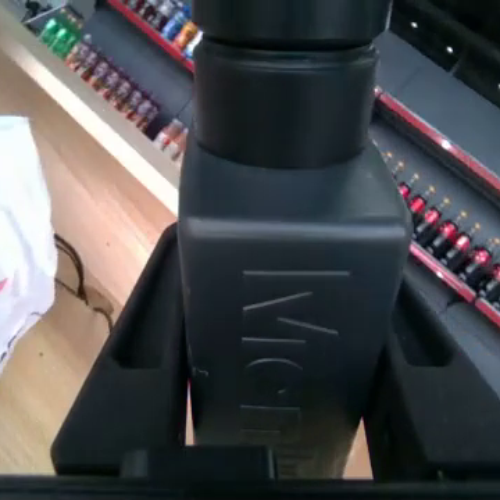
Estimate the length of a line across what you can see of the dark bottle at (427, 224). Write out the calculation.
Real size ≈ 21.4 cm
Edges: (416, 242), (446, 197)
Size in pixels = √((446 − 416)² + (242 − 197)²) = 54 px
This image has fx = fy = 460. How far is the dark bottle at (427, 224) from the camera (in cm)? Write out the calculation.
Distance = focal length × real size / size in pixels = 460 × 21.4 / 54 = 182.3 cm
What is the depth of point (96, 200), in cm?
54.7
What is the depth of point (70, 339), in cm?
42.2
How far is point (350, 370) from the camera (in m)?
0.08
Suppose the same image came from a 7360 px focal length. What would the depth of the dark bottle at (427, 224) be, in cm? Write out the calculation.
Distance = focal length × real size / size in pixels = 7360 × 21.4 / 54 = 2916.7 cm
